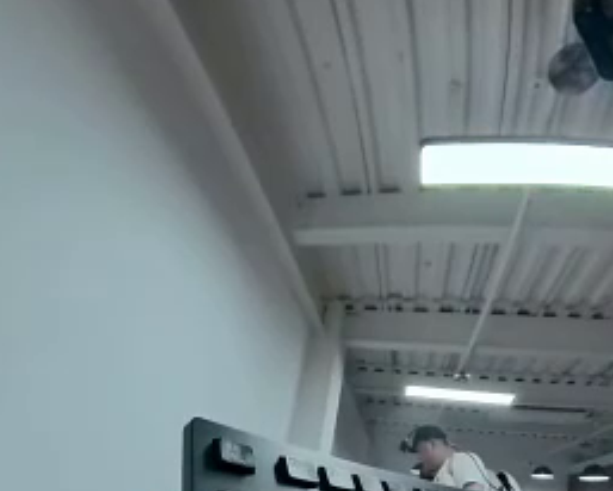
Work out how far the spot at (63, 41) is from the camera's viewpoint. Roughly is fine. Answer: 0.9 meters
What's the distance between the spot at (63, 41) and the spot at (306, 96)? Roughly is fine. Answer: 1.3 meters
nearer the camera? the spot at (285, 356) or the spot at (444, 36) Answer: the spot at (444, 36)
What depth does the camera see the spot at (306, 96) at? Roughly is fine. Answer: 2.0 meters
